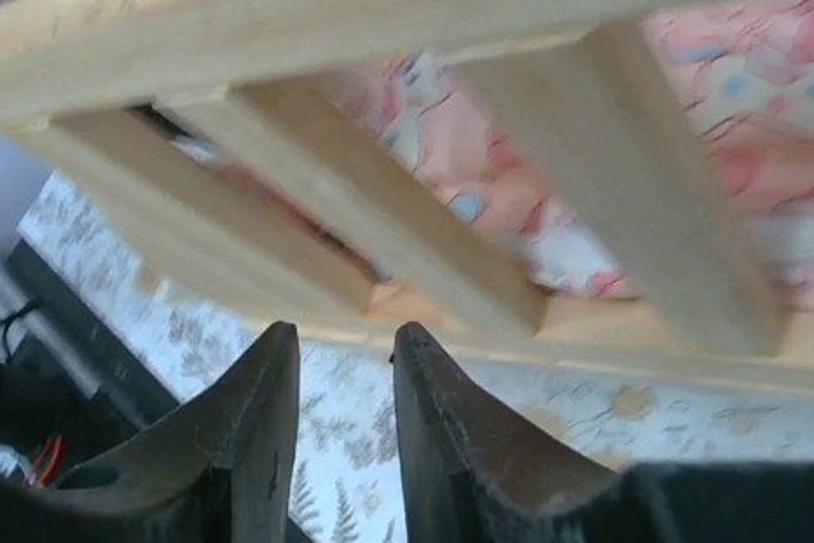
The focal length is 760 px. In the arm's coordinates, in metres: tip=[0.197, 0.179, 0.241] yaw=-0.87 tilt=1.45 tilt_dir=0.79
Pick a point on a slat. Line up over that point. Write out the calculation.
Slat: at (580, 102)
Where the gripper would land: (685, 528)
Gap right in the image ≈ 0.056 m, after correcting for the viewing angle (in raw pixels, the point is left of the landing spot)
Gap up in the image ≈ 0.023 m
Image right, in the arm's axes = (cos(yaw), sin(yaw)) = (cos(-0.87), sin(-0.87)) = (0.645, -0.764)
Image up, in the arm's axes = (-sin(yaw), cos(yaw)) = (0.764, 0.645)
Move = gap right · image right + gap up · image up = 0.056 · (0.645, -0.764) + 0.023 · (0.764, 0.645) = (0.054, -0.028) m
New position = tip + move = (0.197, 0.179) + (0.054, -0.028) = (0.251, 0.151) m
Distance to move = √(0.054² + (-0.028)²) = 0.061 m
Lined up already (within 0.02 m)? 0.061 ≥ 0.02, so no
